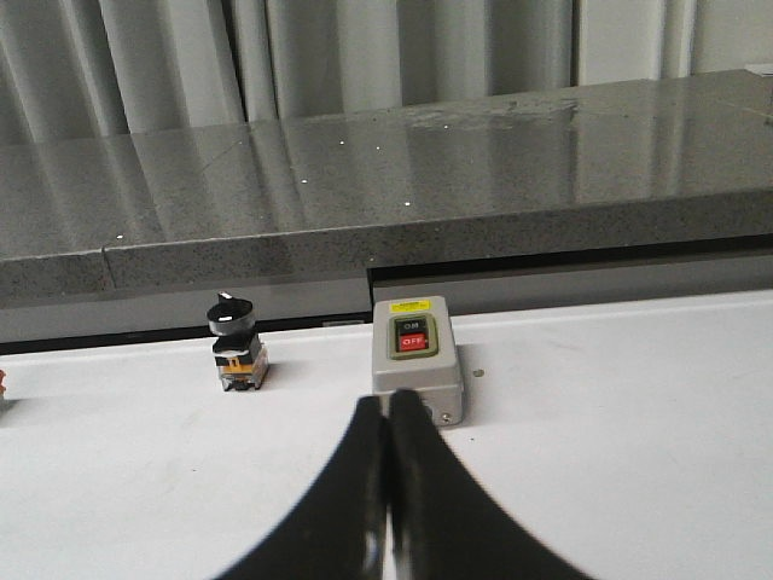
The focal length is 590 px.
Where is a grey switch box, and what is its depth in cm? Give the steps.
Location: (414, 347)
Endpoints: (373, 365), (458, 359)
Size in pixels = sqrt((458 - 373)^2 + (365 - 359)^2) = 85 px
Actual size ≈ 5.6 cm
Distance = focal length * actual size / size in pixels = 590 * 5.6 / 85 = 38.9 cm
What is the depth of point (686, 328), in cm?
47.8
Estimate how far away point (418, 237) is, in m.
0.499
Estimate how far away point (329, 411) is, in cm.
42.9
